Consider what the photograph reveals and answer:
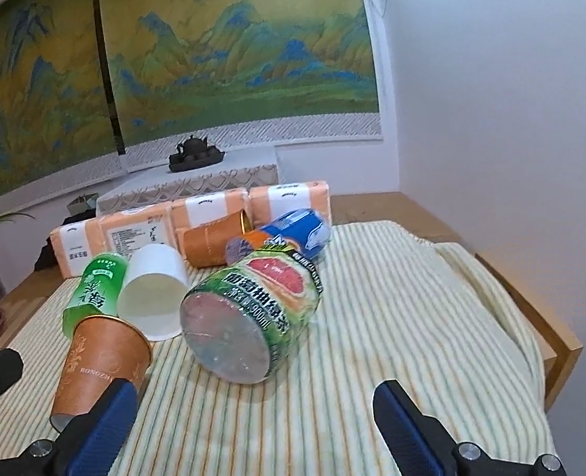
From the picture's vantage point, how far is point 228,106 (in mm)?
1646

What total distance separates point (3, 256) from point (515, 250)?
3077mm

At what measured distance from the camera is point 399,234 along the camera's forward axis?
1.533 ft

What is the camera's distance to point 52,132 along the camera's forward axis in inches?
59.87

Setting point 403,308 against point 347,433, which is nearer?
point 347,433

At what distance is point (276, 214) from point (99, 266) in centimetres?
23.8

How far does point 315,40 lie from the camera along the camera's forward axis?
5.013 ft

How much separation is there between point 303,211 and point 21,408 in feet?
1.264

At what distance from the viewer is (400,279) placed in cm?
35.4

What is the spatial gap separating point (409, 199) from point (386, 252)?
4.704 ft

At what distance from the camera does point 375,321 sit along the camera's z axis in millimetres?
291

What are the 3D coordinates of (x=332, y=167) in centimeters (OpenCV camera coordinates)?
(23.1, -40.4, 181.6)

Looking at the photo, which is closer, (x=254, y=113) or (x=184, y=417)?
(x=184, y=417)

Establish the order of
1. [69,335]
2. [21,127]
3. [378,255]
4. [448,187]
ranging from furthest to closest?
[21,127] → [448,187] → [378,255] → [69,335]

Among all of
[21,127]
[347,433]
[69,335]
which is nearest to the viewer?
[347,433]

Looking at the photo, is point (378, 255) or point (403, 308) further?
point (378, 255)

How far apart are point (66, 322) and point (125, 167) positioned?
170.1 centimetres

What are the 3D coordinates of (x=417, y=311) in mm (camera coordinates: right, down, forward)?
(125, 68, 298)

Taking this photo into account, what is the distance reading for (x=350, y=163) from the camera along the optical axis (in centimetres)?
181.1

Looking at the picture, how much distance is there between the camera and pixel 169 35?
1440 millimetres

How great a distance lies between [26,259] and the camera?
1.795 m

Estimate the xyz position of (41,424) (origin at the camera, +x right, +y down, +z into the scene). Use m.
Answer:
(-0.212, 0.150, 0.175)

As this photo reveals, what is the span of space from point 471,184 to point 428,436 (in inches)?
49.20
